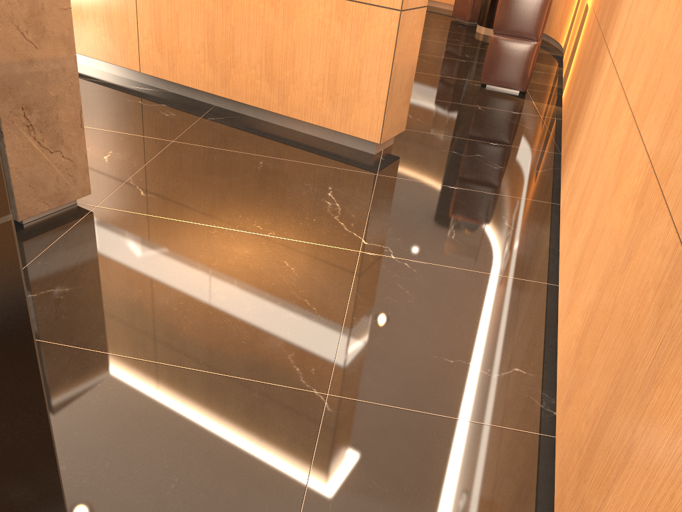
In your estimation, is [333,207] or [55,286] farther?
[333,207]

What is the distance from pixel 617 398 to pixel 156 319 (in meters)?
1.62

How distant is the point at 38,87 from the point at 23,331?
5.97 ft

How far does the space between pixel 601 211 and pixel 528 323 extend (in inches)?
24.9

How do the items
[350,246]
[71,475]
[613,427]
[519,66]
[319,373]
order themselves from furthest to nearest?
1. [519,66]
2. [350,246]
3. [319,373]
4. [71,475]
5. [613,427]

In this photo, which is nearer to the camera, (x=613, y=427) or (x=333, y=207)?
(x=613, y=427)

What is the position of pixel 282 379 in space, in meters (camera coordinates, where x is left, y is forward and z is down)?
(0.20, 2.04, 0.43)

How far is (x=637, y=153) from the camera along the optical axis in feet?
5.76

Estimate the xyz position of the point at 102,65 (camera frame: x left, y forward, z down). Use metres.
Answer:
(1.99, 4.95, -1.60)

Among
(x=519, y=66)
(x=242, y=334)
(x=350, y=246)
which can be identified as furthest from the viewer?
(x=519, y=66)

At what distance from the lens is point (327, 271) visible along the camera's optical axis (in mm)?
2678

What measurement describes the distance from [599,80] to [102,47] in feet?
12.4

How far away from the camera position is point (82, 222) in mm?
2794

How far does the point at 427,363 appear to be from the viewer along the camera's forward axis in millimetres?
2207

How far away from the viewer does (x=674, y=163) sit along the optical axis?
4.43ft

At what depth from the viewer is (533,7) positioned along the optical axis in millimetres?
5564

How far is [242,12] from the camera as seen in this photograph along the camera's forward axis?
402cm

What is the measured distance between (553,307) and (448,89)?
145 inches

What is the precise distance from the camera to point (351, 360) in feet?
7.12

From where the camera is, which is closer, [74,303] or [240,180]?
[74,303]

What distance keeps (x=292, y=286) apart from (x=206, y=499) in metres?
1.08

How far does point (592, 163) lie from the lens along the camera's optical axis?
8.51ft

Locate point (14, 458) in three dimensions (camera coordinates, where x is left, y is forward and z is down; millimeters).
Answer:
(627, 1136, 389)
